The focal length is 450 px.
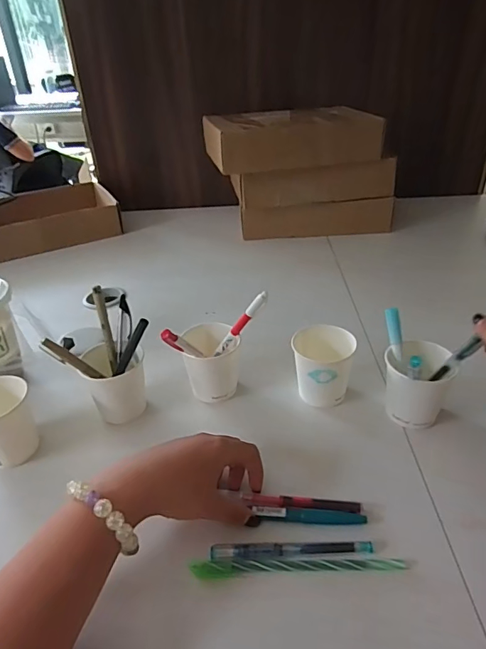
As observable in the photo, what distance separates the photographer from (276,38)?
0.886m

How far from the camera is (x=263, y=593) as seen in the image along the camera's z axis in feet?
1.132

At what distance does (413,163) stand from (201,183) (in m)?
0.495

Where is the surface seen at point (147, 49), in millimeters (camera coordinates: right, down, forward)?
(-191, -549, 903)

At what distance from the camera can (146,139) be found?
100.1 cm

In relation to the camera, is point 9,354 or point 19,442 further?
point 9,354

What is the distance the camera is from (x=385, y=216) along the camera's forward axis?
2.847 feet

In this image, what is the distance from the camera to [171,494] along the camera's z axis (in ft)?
1.134

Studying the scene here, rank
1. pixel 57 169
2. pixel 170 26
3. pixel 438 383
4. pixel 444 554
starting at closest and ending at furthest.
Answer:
pixel 444 554 → pixel 438 383 → pixel 170 26 → pixel 57 169

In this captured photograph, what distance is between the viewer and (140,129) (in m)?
0.991

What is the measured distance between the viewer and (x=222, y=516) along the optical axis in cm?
37.4

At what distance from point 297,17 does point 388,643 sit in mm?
975

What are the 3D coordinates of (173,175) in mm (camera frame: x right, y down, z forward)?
(-160, -343, 1043)

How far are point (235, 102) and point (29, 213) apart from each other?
51.2cm

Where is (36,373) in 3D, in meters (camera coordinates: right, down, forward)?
(-0.261, 0.062, 0.572)

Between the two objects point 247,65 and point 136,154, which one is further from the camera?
point 136,154

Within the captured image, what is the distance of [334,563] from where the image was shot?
0.356m

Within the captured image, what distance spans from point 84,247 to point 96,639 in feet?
2.529

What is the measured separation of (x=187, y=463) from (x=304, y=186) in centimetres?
61.2

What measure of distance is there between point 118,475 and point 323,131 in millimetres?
676

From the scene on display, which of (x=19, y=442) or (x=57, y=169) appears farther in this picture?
(x=57, y=169)

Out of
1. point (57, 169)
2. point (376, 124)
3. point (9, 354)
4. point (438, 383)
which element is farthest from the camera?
point (57, 169)

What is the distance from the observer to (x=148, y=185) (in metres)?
1.049
